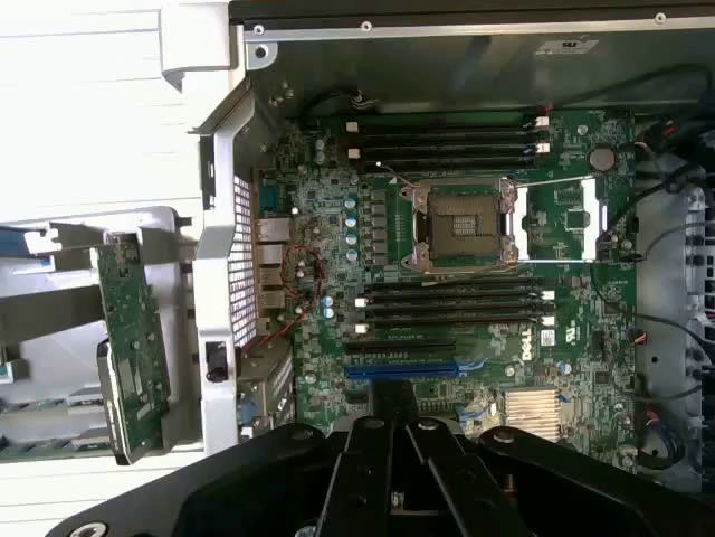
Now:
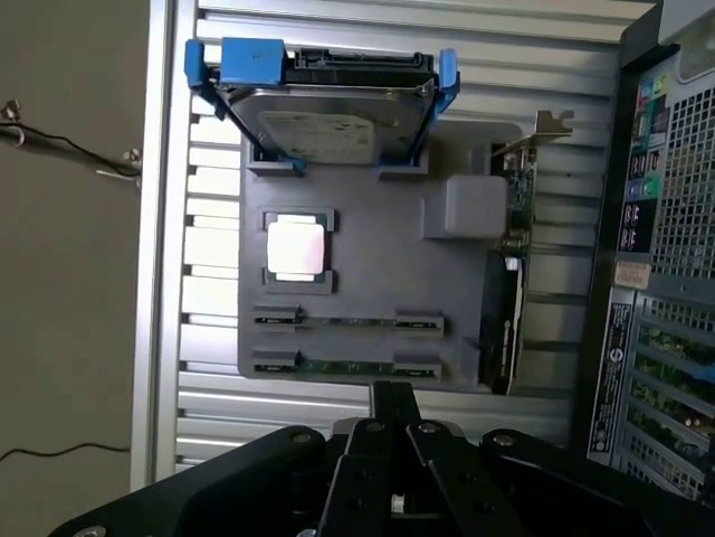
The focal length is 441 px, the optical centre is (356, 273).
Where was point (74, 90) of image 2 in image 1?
out of view
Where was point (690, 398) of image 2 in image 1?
hidden
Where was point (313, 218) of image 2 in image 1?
out of view
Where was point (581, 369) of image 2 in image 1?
hidden
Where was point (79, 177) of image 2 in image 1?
out of view
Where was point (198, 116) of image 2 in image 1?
out of view
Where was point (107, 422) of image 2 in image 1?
hidden
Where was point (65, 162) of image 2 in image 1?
out of view
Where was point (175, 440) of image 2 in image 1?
out of view
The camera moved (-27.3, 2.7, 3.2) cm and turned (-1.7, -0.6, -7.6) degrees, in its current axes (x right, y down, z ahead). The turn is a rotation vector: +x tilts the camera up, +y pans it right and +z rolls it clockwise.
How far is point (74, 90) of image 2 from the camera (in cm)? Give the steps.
Same point in image 1: out of view, so can't triangulate
Estimated depth ≈ 118.0 cm
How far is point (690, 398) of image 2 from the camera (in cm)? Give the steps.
Same point in image 1: hidden, so can't triangulate
Estimated depth ≈ 27.0 cm
